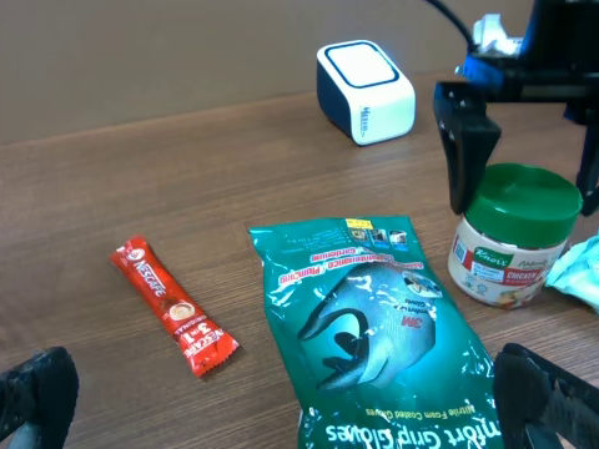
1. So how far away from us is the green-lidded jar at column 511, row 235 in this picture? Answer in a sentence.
The camera is separated from the green-lidded jar at column 511, row 235 by 25.9 cm.
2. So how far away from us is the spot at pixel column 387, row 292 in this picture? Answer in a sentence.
The camera is separated from the spot at pixel column 387, row 292 by 27.9 cm.
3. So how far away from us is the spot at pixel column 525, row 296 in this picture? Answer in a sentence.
The camera is separated from the spot at pixel column 525, row 296 by 29.1 cm.
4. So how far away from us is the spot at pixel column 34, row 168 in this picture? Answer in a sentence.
The camera is separated from the spot at pixel column 34, row 168 by 48.6 cm.
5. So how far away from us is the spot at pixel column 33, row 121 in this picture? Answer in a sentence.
The camera is separated from the spot at pixel column 33, row 121 by 53.9 cm.
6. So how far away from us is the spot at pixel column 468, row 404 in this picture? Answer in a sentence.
The camera is separated from the spot at pixel column 468, row 404 by 22.8 cm.
